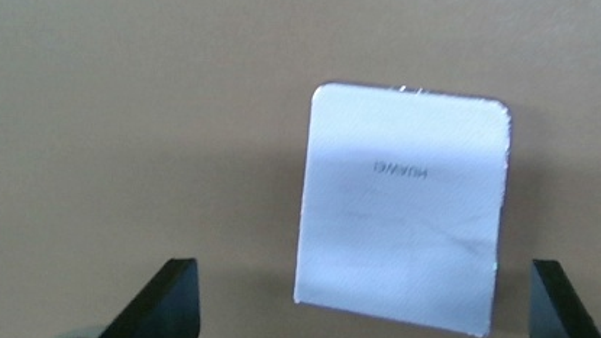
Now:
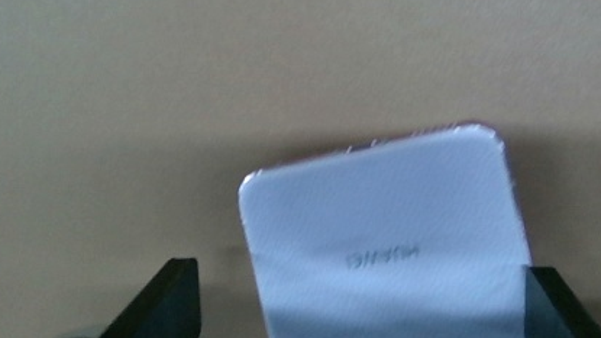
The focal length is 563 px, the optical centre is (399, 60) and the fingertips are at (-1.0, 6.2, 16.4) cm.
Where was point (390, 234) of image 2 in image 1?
[410, 156]
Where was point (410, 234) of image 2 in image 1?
[424, 161]
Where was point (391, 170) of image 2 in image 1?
[425, 114]
